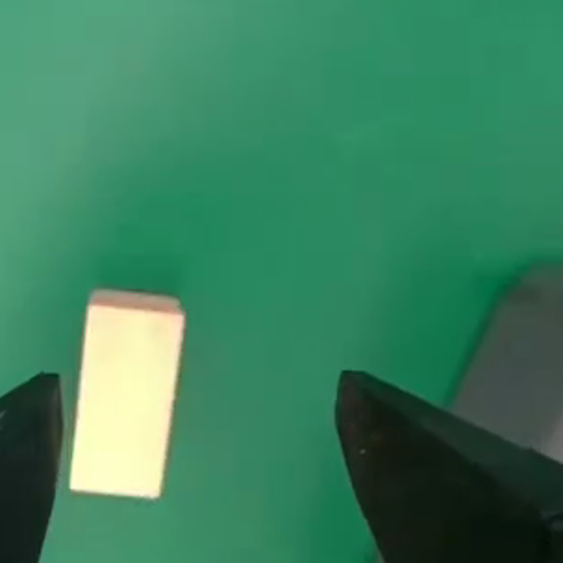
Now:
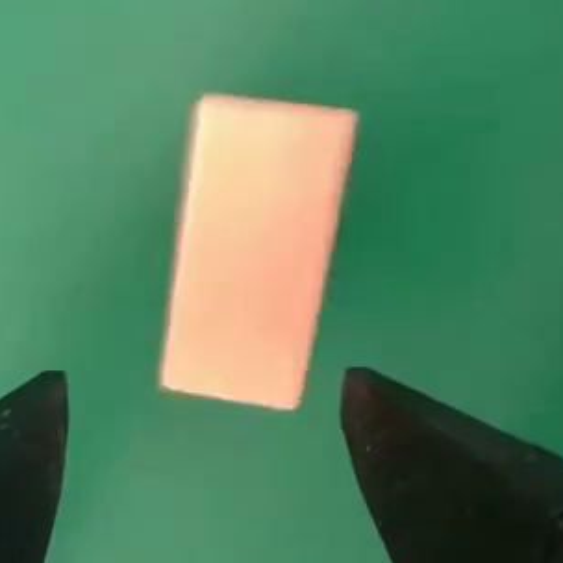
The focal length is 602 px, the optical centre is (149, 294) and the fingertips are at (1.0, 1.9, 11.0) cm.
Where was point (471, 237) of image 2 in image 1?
[266, 378]
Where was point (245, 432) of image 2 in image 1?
[125, 521]
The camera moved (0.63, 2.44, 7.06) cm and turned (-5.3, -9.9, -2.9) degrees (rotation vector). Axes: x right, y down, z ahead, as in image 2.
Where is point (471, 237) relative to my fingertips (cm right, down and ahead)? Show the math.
Match in image 1: (266, 378)
Lens distortion: small
Corrected for the turn = (266, 378) rotated by (5.3, 9.9, 2.9) degrees = (374, 333)
Parallax in x = 374 - 471 = -97 px
Pixels from centre = 374 - 149 = 225 px
Depth = (focal length · move right - pixels from centre · move ahead) / parallax = (602 · 0.63 - 225 · 7.06) / (-97) = (379.26 - 1588.5) / (-97) = -1209.24 / (-97) = 12.5 cm
Right of the camera = (x - centre x) · depth / focal length = (471 - 149) · 12.5 / 602 = 6.7 cm
Down from the camera = (y - centre y) · depth / focal length = (237 - 294) · 12.5 / 602 = -1.2 cm
From the fingertips = (right, down, depth) - fingertips = (6.7, -1.2, 12.5) - (1.0, 1.9, 11.0) = (5.7, -3.1, 1.5) cm
Is that point where the fingertips would close? no
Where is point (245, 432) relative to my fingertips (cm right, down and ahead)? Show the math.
Match in image 1: (125, 521)
Lens distortion: too large to triangulate
Depth by eye ≈ 15.4 cm
Right of the camera = (x - centre x) · depth / focal length = (245 - 149) · 15.4 / 602 = 2.5 cm
Down from the camera = (y - centre y) · depth / focal length = (432 - 294) · 15.4 / 602 = 3.5 cm
From the fingertips = (right, down, depth) - fingertips = (2.5, 3.5, 15.4) - (1.0, 1.9, 11.0) = (1.5, 1.6, 4.4) cm
Is that point where the fingertips would close? no
